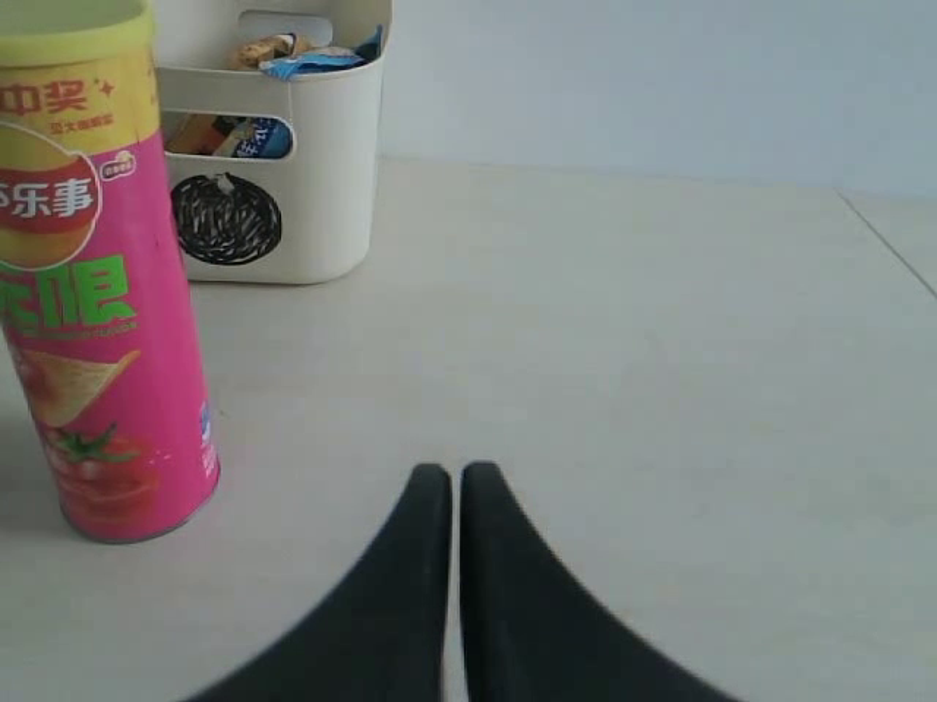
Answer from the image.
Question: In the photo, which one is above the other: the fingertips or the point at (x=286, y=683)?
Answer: the fingertips

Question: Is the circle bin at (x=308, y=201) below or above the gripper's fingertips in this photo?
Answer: above

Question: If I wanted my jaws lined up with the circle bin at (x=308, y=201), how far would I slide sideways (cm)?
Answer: 9.1cm to the left

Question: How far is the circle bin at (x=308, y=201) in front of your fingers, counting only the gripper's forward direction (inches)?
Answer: 13.1in

